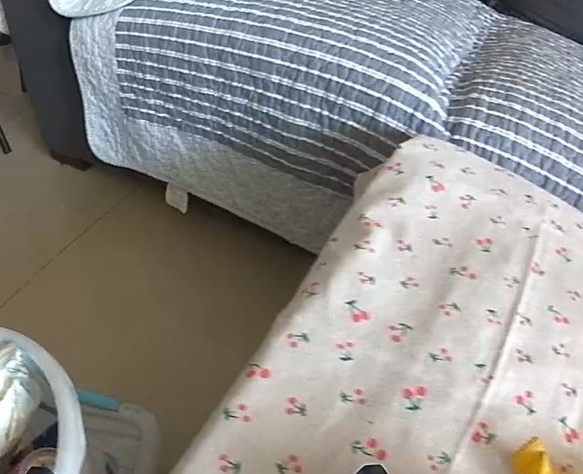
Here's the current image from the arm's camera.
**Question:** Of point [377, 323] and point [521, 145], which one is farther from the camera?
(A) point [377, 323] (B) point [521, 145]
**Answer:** (B) point [521, 145]

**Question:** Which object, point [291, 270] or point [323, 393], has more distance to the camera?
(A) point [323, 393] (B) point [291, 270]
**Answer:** (B) point [291, 270]

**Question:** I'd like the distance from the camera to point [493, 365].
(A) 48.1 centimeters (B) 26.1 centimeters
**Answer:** (B) 26.1 centimeters

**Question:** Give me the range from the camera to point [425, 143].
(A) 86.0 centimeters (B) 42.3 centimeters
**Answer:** (B) 42.3 centimeters

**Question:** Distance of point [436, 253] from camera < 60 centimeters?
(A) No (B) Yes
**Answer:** (B) Yes

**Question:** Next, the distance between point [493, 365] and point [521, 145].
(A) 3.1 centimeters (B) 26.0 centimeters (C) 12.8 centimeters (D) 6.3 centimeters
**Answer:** (B) 26.0 centimeters

